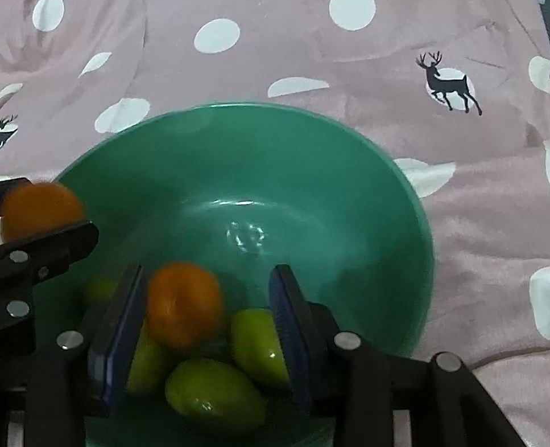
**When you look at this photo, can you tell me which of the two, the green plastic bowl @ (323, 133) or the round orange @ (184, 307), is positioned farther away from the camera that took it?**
Of the green plastic bowl @ (323, 133) and the round orange @ (184, 307), the one sitting further away is the green plastic bowl.

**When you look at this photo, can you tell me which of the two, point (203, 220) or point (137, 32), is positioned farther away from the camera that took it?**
Of point (203, 220) and point (137, 32), the one sitting further away is point (137, 32).

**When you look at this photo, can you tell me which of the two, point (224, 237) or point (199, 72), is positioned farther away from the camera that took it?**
Of point (224, 237) and point (199, 72), the one sitting further away is point (199, 72).

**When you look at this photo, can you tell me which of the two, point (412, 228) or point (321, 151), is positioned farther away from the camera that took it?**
Of point (412, 228) and point (321, 151), the one sitting further away is point (321, 151).

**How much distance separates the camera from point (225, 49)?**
The estimated depth of point (225, 49) from the camera is 43.5 cm.

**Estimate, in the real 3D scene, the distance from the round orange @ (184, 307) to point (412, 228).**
As the crow flies, the round orange @ (184, 307) to point (412, 228) is 11.1 cm.

